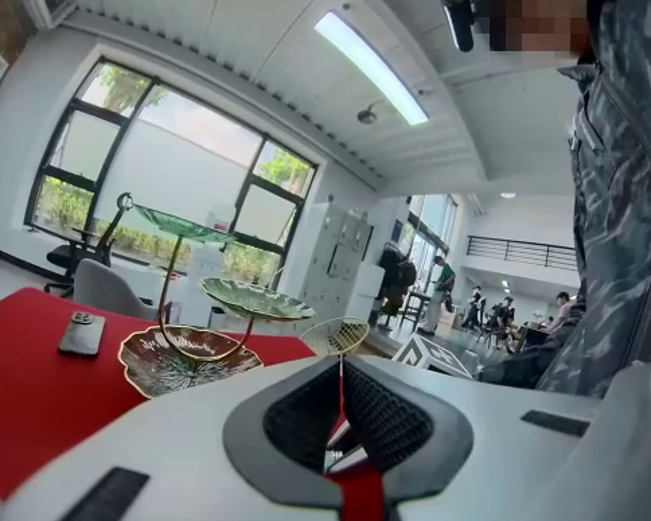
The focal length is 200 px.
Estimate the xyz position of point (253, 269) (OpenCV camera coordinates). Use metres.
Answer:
(-1.068, 0.142, 2.960)

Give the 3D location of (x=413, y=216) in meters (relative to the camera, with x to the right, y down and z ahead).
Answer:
(2.057, -1.043, 4.437)

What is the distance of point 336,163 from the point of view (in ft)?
10.198

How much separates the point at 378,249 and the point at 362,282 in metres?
1.052

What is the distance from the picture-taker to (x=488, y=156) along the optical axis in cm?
195.5

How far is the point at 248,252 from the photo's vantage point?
2.877 metres

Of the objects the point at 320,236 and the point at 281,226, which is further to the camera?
the point at 281,226

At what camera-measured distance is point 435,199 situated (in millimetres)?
4587

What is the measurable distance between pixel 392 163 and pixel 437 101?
1.466m

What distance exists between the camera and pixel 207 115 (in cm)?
219.8

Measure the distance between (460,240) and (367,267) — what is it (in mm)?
2995

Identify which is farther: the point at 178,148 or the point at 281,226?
the point at 281,226

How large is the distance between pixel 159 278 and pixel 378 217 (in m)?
3.606

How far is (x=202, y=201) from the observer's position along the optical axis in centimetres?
240.9

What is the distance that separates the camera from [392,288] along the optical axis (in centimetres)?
349.5

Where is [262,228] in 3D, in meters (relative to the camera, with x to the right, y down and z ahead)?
(-0.930, -0.475, 2.953)

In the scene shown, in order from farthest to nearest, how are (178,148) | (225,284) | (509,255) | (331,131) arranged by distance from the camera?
1. (509,255)
2. (331,131)
3. (178,148)
4. (225,284)

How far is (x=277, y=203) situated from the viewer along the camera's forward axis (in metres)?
3.016

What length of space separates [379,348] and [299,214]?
7.710 ft

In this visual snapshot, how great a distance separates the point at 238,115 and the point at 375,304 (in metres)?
3.949

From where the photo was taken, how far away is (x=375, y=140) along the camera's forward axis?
2.596 metres

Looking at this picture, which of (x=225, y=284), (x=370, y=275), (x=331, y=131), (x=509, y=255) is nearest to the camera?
(x=225, y=284)

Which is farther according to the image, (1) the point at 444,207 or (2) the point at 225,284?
(1) the point at 444,207
